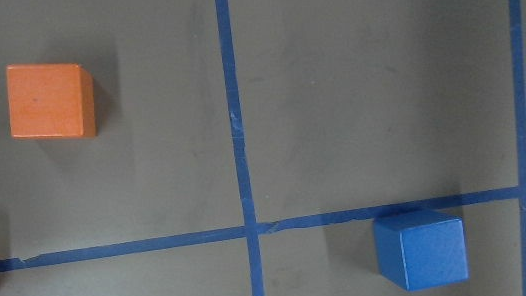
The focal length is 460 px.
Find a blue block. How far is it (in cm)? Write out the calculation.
Location: (420, 245)
Edges: (378, 256), (464, 243)
Span in pixels = √((464 − 378)² + (256 − 243)²) = 87 px
Real span ≈ 6.4 cm
Distance = focal length × real span ÷ span in pixels = 460 × 6.4 ÷ 87 = 33.8 cm
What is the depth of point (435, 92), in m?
0.38
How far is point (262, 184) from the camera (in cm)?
37.8
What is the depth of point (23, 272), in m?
0.38
